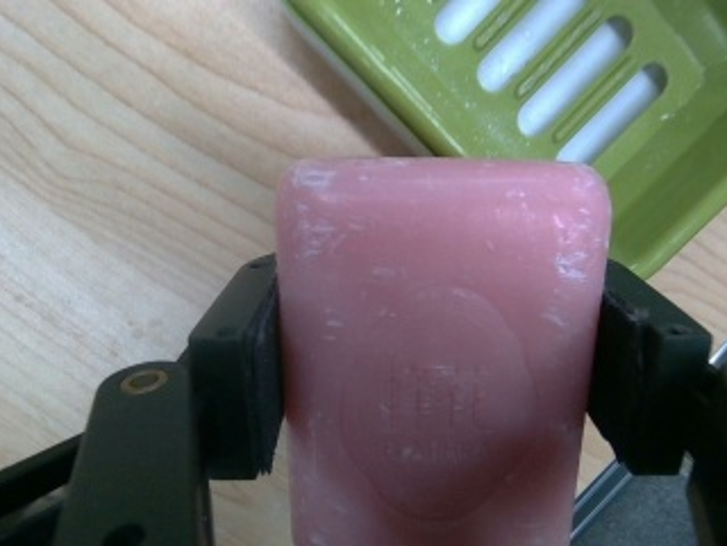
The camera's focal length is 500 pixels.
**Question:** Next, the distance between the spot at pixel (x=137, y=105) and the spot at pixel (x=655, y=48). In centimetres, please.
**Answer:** Roughly 14.5 centimetres

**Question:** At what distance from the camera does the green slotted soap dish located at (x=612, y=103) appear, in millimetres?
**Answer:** Roughly 136 millimetres

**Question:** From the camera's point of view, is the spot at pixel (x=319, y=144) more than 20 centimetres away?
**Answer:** No

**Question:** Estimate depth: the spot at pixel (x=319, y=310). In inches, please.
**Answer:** Roughly 3.1 inches

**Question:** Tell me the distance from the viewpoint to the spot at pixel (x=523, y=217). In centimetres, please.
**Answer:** Roughly 7.2 centimetres

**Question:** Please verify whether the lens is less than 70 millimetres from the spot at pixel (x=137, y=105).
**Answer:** No

